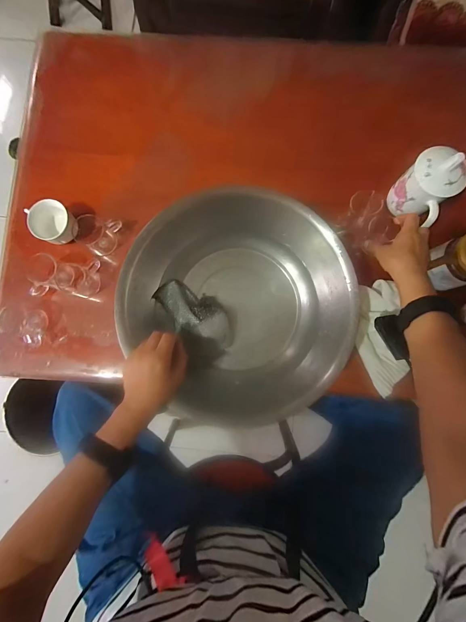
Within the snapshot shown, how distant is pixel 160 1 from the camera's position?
812 millimetres

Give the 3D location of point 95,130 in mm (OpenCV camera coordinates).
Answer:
(-292, -385, 570)

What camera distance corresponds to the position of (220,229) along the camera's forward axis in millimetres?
486

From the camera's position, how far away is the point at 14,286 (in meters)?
0.509

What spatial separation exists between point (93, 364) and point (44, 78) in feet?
2.014

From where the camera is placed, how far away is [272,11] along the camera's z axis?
2.626ft

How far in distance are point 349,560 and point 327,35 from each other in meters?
1.337

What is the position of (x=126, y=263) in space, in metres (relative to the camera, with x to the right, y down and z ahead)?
(-0.172, -0.076, 0.430)

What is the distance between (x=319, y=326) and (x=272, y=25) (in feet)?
3.175

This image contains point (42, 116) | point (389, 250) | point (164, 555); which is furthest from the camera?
point (42, 116)

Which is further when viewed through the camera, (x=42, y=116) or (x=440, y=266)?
(x=42, y=116)

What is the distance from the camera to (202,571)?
330 mm

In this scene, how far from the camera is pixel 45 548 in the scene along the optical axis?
0.276 meters

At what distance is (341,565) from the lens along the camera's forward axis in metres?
0.456

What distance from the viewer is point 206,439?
90.1cm

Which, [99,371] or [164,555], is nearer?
[164,555]

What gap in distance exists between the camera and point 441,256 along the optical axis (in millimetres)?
457

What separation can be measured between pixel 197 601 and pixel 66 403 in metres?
0.391

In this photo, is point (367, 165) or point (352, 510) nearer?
point (352, 510)

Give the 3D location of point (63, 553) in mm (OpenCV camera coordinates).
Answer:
(-183, 261, 288)

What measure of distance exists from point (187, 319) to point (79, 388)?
26.2 centimetres

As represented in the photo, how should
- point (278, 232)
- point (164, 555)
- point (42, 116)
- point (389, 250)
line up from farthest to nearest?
point (42, 116)
point (278, 232)
point (389, 250)
point (164, 555)

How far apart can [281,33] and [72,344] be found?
109.2cm
